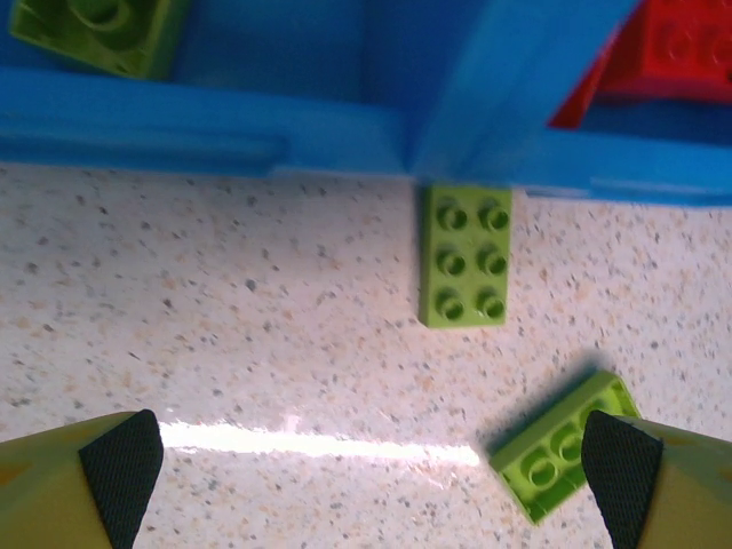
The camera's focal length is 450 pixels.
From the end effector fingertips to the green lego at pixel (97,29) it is 12.0 cm.
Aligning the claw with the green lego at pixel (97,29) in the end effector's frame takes 7.1 cm left and 7.7 cm up.
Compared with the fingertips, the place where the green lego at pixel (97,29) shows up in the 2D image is higher.
